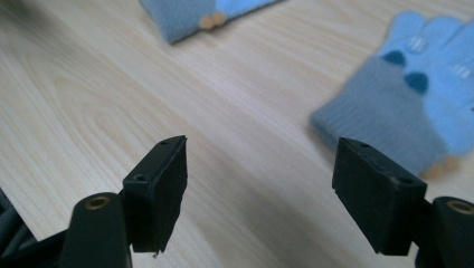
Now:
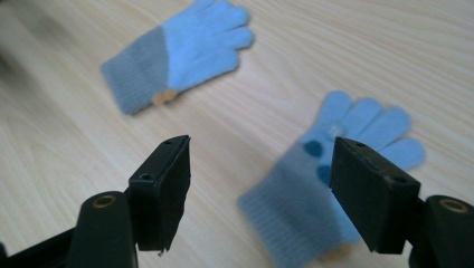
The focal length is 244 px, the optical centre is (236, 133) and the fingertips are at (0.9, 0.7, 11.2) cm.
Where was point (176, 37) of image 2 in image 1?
out of view
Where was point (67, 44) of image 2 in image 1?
out of view
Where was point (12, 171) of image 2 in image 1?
[31, 106]
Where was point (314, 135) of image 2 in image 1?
[391, 48]
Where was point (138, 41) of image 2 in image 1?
out of view
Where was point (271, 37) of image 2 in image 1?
out of view
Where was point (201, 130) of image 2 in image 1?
[256, 55]
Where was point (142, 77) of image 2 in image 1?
[187, 2]
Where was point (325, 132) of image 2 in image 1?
[405, 44]
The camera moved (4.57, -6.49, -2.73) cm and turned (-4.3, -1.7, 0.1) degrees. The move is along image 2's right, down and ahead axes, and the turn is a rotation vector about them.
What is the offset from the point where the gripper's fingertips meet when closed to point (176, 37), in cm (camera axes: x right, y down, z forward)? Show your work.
Same point in image 1: out of view, so can't triangulate
Depth ≈ 21.1 cm
Right of the camera = (x - centre x) × depth / focal length = (176 - 236) × 21.1 / 244 = -5.2 cm
Down from the camera = (y - centre y) × depth / focal length = (37 - 133) × 21.1 / 244 = -8.3 cm
From the fingertips = (right, down, depth) - fingertips = (-5.2, -8.3, 21.1) - (0.9, 0.7, 11.2) = (-6.1, -9.0, 9.9) cm
Between the fingers? no
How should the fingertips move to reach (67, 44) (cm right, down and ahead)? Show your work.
Same point in image 1: out of view, so can't triangulate
Depth ≈ 24.3 cm
Right of the camera ≈ -17.0 cm
Down from the camera ≈ -9.1 cm
From the fingertips = (right, down, depth) - fingertips = (-17.0, -9.1, 24.3) - (0.9, 0.7, 11.2) = (-17.9, -9.8, 13.1) cm
Between the fingers? no
